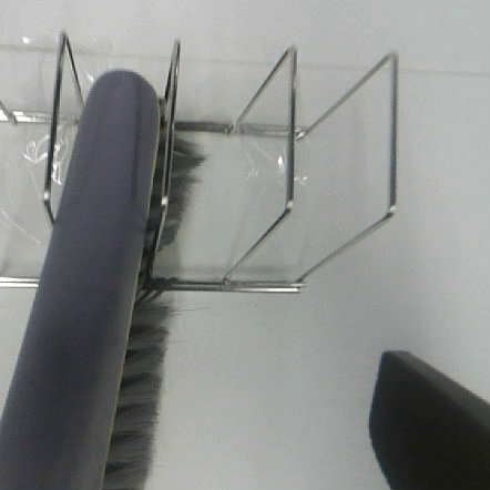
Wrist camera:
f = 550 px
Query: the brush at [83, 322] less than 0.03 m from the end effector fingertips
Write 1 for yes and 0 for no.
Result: 0
